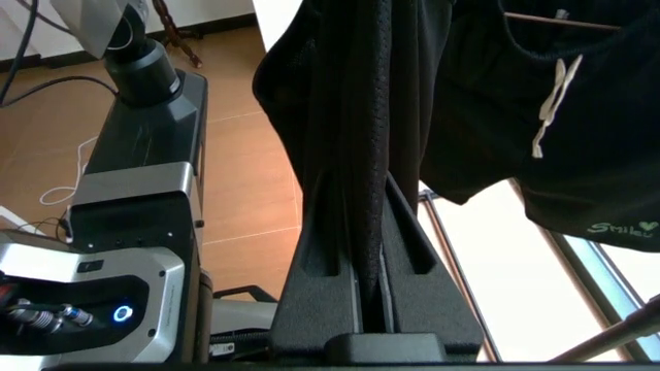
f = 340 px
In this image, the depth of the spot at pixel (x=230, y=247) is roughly 1359 mm.
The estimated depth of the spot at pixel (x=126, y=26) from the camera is 413 mm.
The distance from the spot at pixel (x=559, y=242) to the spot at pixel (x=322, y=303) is 1389 mm.
